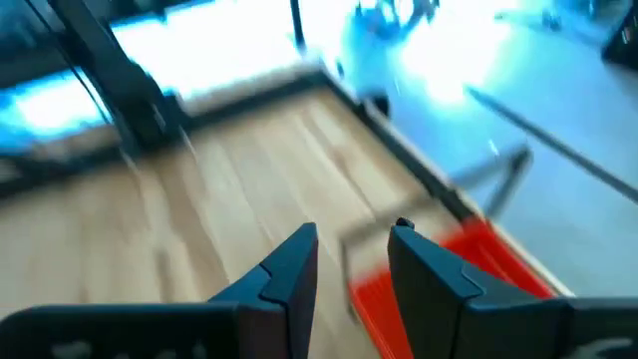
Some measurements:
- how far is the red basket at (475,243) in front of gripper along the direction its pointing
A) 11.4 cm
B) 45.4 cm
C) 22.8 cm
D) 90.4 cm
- C
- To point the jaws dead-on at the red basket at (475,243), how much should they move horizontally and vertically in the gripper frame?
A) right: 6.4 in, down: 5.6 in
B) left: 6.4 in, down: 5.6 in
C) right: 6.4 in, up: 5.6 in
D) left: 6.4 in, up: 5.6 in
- A
